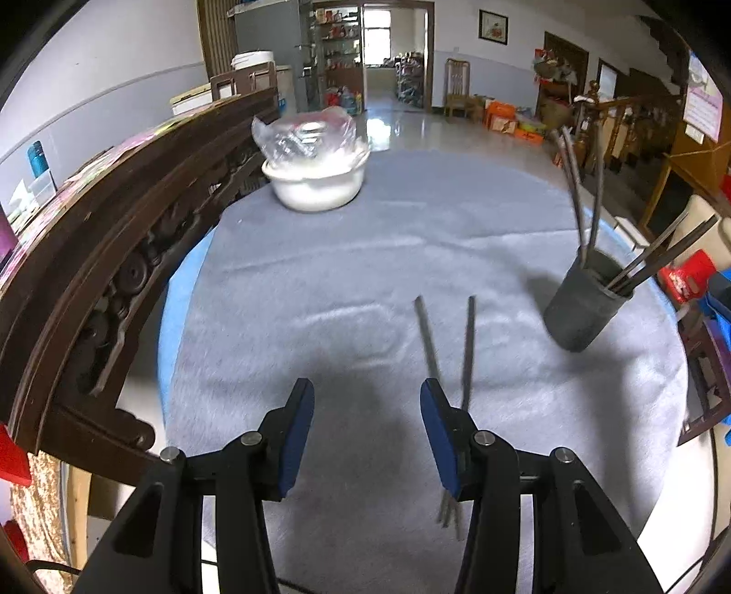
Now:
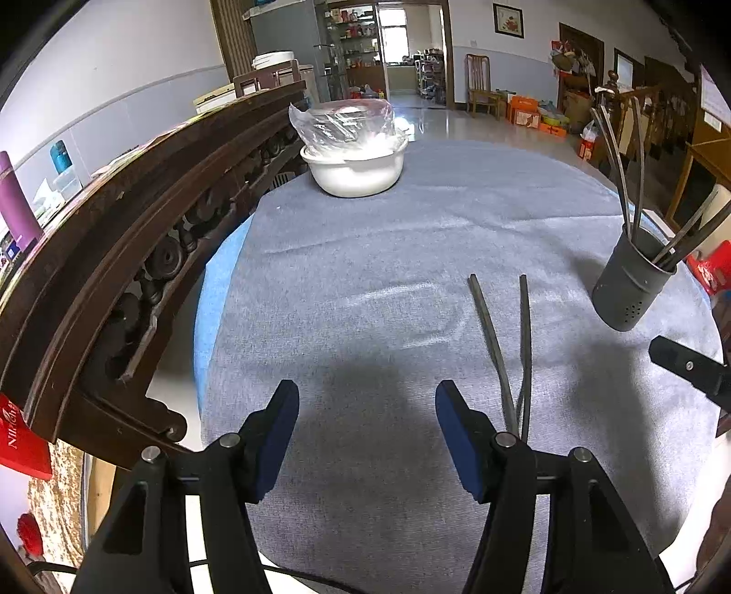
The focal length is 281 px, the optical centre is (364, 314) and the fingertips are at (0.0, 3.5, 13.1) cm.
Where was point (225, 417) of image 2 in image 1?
[186, 432]
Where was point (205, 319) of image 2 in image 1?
[168, 335]
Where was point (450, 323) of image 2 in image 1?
[393, 345]
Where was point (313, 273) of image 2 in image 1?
[267, 292]
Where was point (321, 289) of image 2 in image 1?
[274, 309]
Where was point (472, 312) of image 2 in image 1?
[416, 335]
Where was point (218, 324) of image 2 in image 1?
[179, 341]
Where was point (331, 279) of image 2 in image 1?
[283, 299]
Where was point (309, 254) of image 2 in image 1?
[264, 272]
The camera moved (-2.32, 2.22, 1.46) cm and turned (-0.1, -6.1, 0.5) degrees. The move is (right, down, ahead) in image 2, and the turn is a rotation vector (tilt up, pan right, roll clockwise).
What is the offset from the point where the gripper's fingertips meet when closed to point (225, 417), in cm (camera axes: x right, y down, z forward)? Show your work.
In image 1: (186, 432)
Lens distortion: too large to triangulate
Estimated depth ≈ 21.9 cm
Right of the camera ≈ -12.5 cm
Down from the camera ≈ 9.4 cm
Offset = (right, down, depth) - fingertips = (-12.5, 9.4, 21.9) - (0.0, 3.5, 13.1) = (-12.5, 5.9, 8.8) cm
Between the fingers? no
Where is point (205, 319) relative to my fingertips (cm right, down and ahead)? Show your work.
In image 1: (168, 335)
Lens distortion: too large to triangulate
Estimated depth ≈ 30.0 cm
Right of the camera ≈ -19.1 cm
Down from the camera ≈ 0.6 cm
Offset = (right, down, depth) - fingertips = (-19.1, 0.6, 30.0) - (0.0, 3.5, 13.1) = (-19.1, -2.9, 16.9) cm
Between the fingers? no
